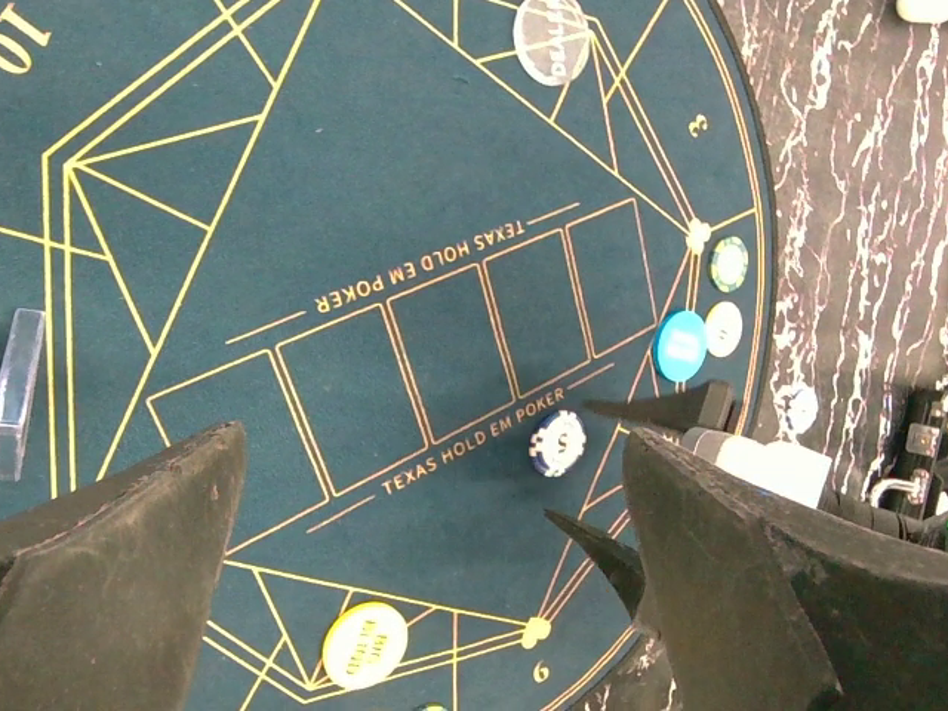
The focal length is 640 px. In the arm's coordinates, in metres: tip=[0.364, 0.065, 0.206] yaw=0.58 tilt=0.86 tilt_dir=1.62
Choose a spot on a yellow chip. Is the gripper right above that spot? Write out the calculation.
Yellow chip: at (366, 637)
Spot straight below the gripper: (240, 346)
Gap right in the picture ≈ 0.061 m
Gap up in the picture ≈ -0.169 m
Picture right, in the arm's axes = (cos(yaw), sin(yaw)) = (cos(0.58), sin(0.58)) = (0.836, 0.548)
Picture up, in the arm's axes = (-sin(yaw), cos(yaw)) = (-0.548, 0.836)
Move = gap right × picture right + gap up × picture up = 0.061 × (0.836, 0.548) + (-0.169) × (-0.548, 0.836) = (0.144, -0.108) m
New position = tip + move = (0.364, 0.065) + (0.144, -0.108) = (0.508, -0.043) m
Length of the move = √(0.144² + (-0.108)²) = 0.180 m
Lined up (within 0.02 m)? 0.180 ≥ 0.02, so no
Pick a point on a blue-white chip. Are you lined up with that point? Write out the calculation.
Blue-white chip: at (559, 440)
Spot straight below the gripper: (240, 346)
Gap right in the picture ≈ 0.195 m
Gap up in the picture ≈ -0.073 m
Picture right, in the arm's axes = (cos(yaw), sin(yaw)) = (cos(0.58), sin(0.58)) = (0.836, 0.548)
Picture up, in the arm's axes = (-sin(yaw), cos(yaw)) = (-0.548, 0.836)
Move = gap right × picture right + gap up × picture up = 0.195 × (0.836, 0.548) + (-0.073) × (-0.548, 0.836) = (0.203, 0.046) m
New position = tip + move = (0.364, 0.065) + (0.203, 0.046) = (0.567, 0.111) m
Length of the move = √(0.203² + 0.046²) = 0.208 m
Lined up (within 0.02 m)? 0.208 ≥ 0.02, so no
